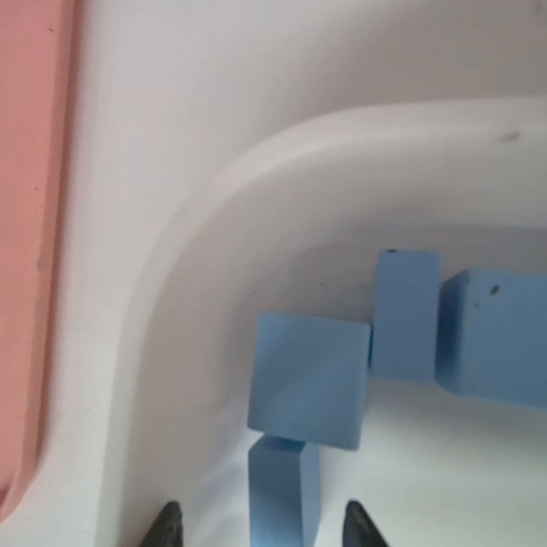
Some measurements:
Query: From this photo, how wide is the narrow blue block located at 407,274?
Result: 1.5 cm
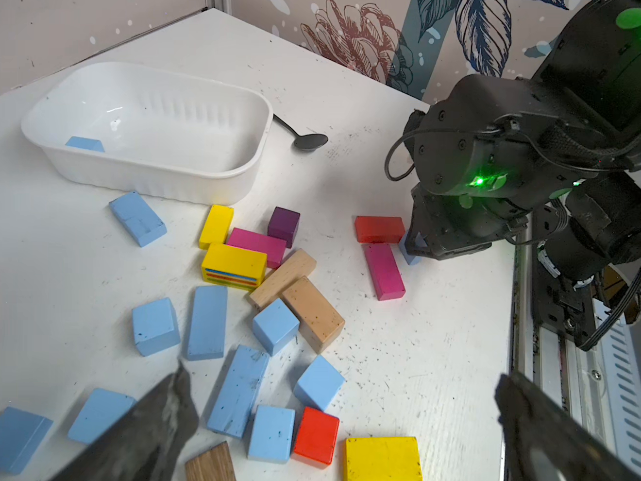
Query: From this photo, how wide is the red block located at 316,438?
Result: 2.9 cm
